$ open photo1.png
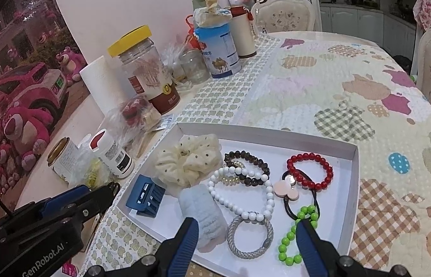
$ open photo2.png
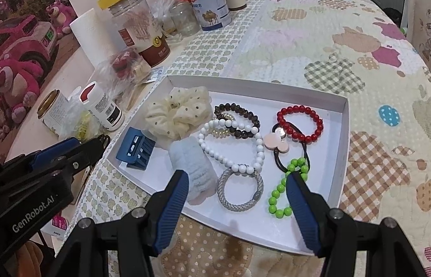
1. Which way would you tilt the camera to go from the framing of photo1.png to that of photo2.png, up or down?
Down.
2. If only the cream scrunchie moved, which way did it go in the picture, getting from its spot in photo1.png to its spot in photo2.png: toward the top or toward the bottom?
Toward the top.
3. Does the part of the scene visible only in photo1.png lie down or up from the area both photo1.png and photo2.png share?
Up.
